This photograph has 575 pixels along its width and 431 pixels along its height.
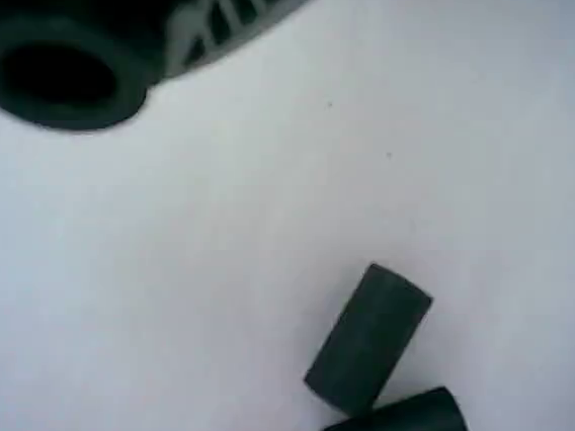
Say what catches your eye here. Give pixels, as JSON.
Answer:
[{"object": "black sleeve", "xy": [58, 71]}]

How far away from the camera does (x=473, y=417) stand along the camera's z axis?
24.7 centimetres

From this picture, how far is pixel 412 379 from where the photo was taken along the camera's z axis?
0.816ft

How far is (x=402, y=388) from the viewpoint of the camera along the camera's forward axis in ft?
0.81

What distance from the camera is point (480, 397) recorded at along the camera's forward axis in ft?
0.81
